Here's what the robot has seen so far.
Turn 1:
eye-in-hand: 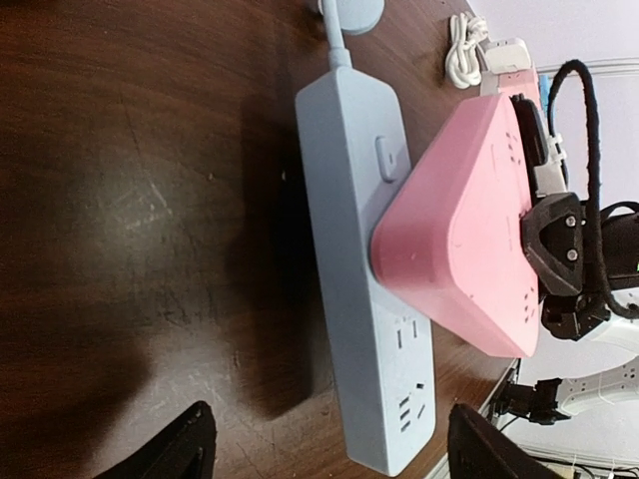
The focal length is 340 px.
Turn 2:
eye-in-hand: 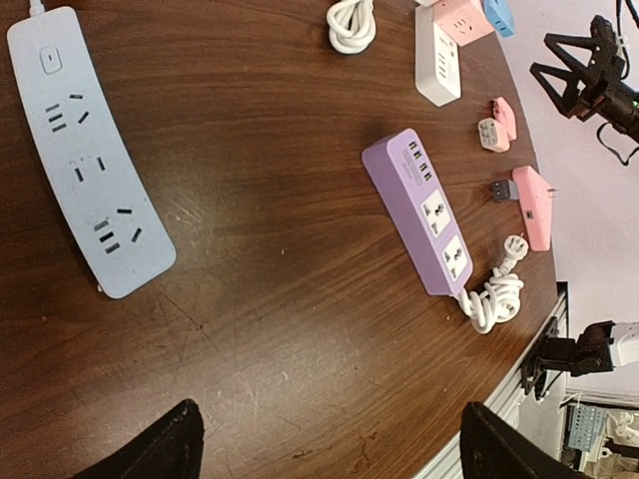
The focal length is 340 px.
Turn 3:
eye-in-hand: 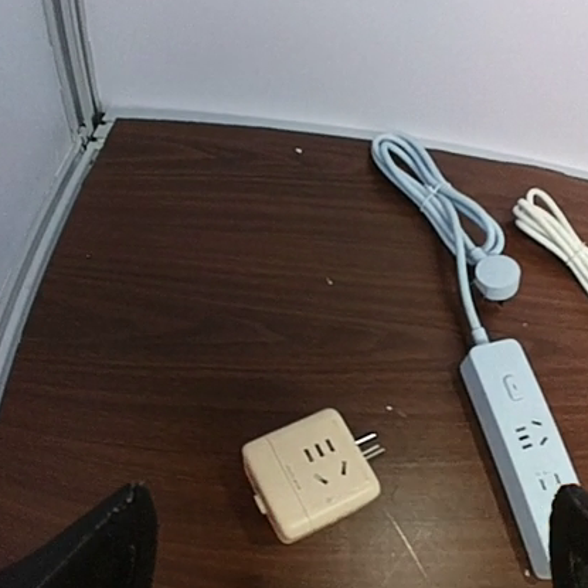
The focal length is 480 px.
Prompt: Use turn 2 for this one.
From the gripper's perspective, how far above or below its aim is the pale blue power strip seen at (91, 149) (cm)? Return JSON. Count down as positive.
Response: {"down_cm": -8}

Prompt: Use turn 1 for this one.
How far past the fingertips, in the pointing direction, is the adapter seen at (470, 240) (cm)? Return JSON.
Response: {"value_cm": 3}

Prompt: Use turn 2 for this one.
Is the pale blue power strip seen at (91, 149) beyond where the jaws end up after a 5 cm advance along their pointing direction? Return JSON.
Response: {"value": true}

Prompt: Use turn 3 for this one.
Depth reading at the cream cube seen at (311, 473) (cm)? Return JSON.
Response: {"value_cm": 23}

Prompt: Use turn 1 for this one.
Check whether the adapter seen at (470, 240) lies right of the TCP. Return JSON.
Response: {"value": true}

